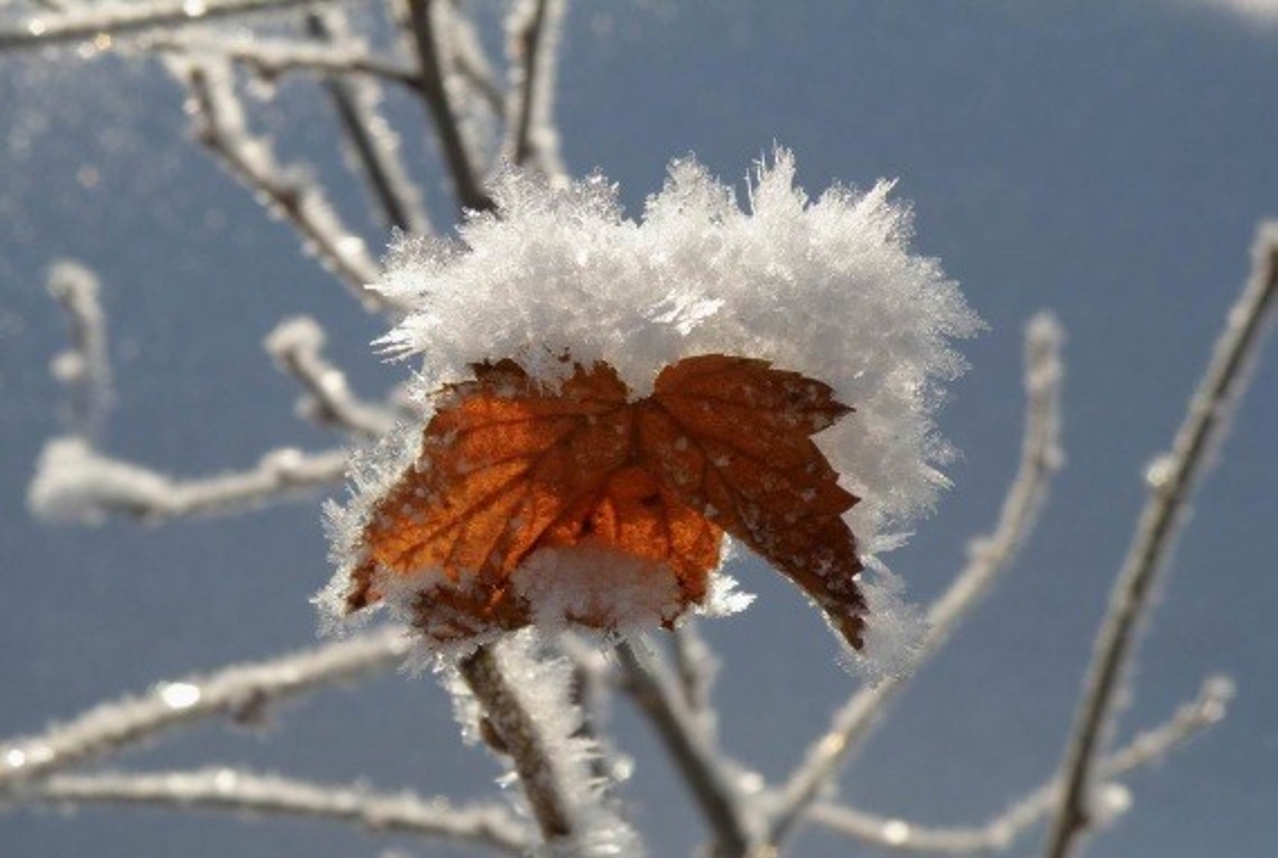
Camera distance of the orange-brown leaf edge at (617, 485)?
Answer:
215 millimeters.
